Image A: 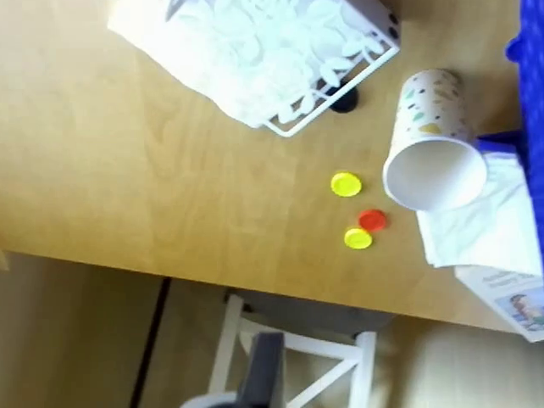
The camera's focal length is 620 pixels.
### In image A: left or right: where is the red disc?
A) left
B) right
B)

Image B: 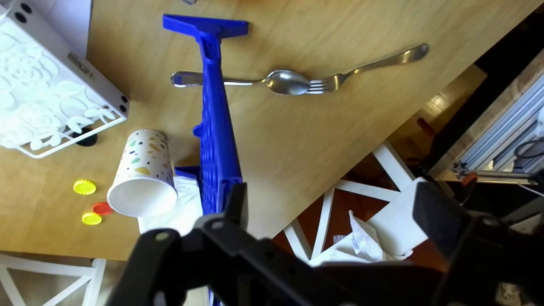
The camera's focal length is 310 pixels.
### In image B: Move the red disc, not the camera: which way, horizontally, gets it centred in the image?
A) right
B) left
A)

